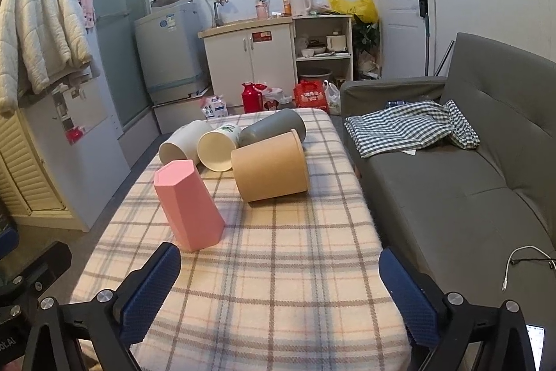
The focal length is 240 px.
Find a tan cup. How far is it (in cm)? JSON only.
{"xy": [269, 168], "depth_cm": 28.9}
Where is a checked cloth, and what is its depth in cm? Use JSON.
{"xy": [284, 314], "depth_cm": 19.6}
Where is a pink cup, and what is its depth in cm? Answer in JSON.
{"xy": [197, 225], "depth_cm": 25.4}
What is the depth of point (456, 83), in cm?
80.6
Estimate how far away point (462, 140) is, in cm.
71.8
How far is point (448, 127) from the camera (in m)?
0.750
